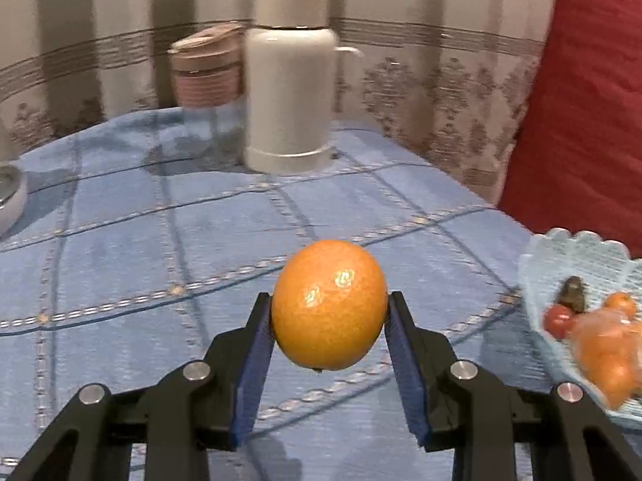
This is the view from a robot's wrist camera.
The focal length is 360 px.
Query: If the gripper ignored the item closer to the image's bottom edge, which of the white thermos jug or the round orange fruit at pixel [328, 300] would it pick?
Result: the white thermos jug
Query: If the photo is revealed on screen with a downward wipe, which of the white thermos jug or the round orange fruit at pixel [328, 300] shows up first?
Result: the white thermos jug
